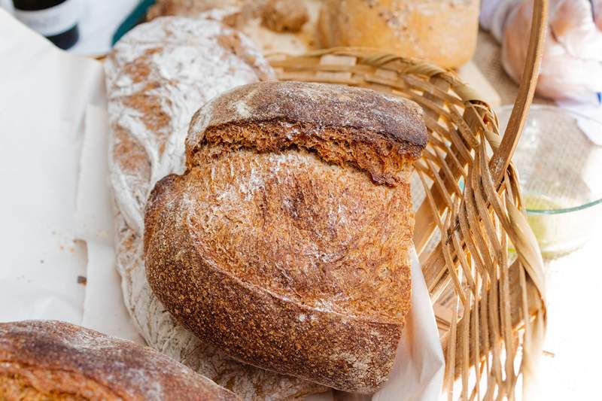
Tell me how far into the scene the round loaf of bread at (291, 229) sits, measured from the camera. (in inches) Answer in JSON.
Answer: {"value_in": 23.2}
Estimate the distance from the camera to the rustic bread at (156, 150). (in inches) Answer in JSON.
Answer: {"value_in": 28.2}
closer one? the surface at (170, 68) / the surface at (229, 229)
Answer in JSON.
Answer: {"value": "surface at (229, 229)"}
